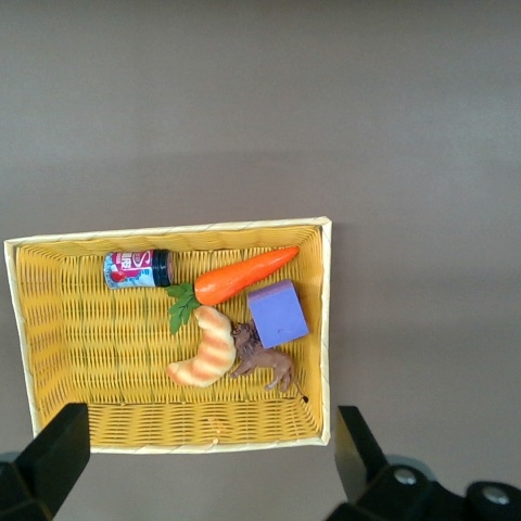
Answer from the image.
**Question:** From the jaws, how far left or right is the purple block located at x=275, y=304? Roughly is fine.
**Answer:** 2in to the right.

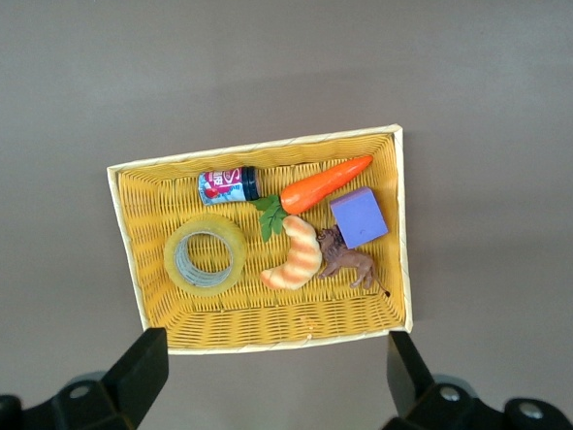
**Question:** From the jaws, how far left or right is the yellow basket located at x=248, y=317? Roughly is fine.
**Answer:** 3in to the left.

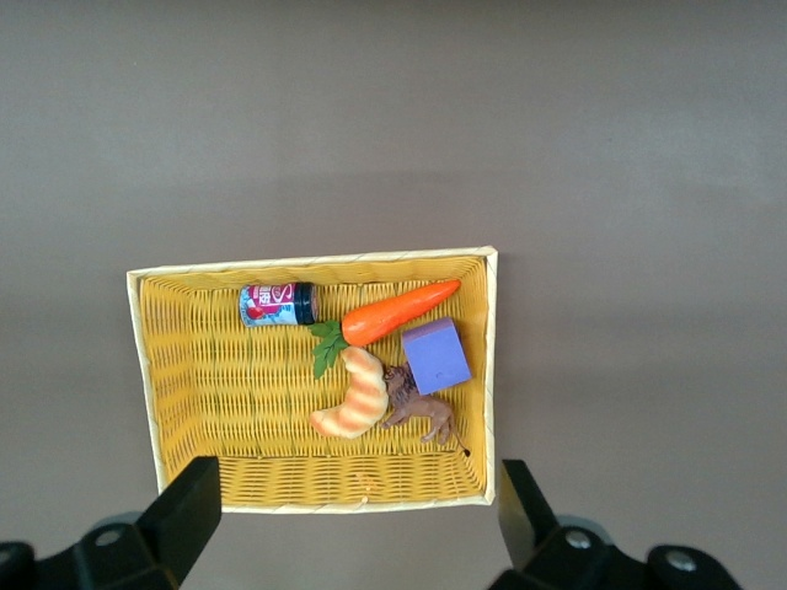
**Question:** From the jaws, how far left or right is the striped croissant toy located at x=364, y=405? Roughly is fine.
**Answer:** 1in to the left.

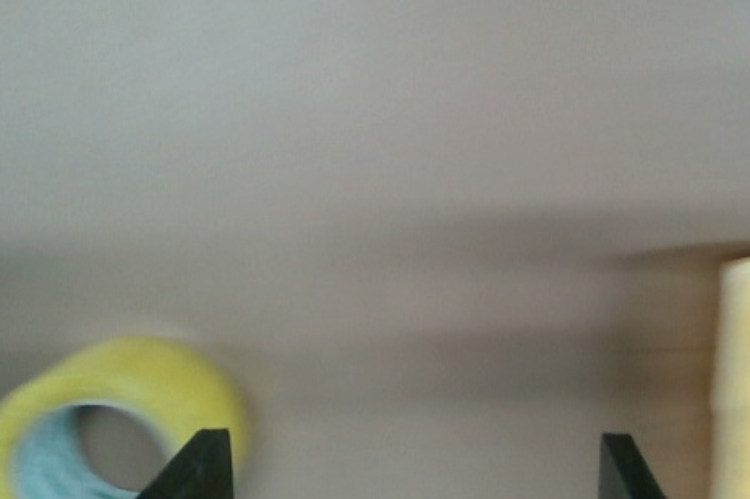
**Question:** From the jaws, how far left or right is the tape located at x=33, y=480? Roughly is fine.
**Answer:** 8in to the left.

